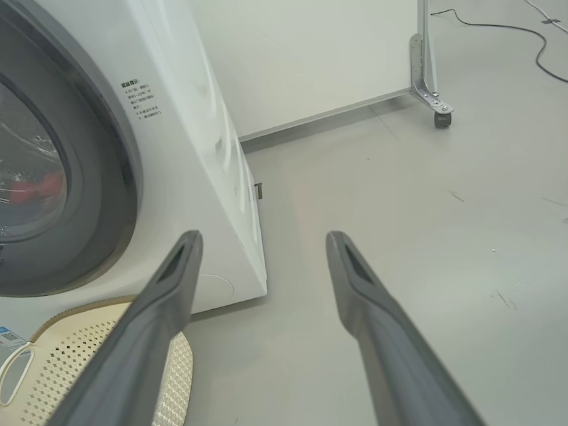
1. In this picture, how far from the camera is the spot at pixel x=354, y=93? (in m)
0.977 m.
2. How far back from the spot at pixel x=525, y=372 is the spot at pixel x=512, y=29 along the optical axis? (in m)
0.871 m.
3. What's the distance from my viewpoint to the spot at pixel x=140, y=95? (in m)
0.325 m.
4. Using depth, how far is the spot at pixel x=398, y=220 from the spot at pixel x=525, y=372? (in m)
0.326 m.
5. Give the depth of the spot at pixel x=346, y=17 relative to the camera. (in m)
0.831 m.
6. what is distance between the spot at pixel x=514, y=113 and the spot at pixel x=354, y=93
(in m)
0.416 m.
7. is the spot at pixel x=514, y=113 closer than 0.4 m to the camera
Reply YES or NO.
NO.
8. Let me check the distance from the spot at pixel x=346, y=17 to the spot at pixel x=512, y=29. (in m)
0.907 m.
